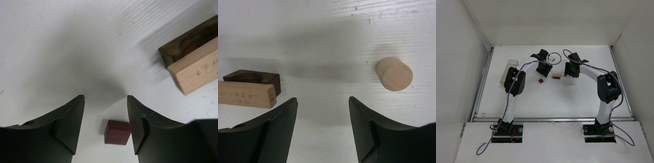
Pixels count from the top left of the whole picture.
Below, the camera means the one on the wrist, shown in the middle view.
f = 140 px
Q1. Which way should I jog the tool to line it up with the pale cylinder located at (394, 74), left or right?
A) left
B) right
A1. B) right

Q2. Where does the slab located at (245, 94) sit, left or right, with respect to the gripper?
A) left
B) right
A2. A) left

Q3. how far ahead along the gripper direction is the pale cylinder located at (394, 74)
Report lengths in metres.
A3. 0.009 m

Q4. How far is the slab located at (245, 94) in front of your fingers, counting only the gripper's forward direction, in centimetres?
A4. 0.6 cm

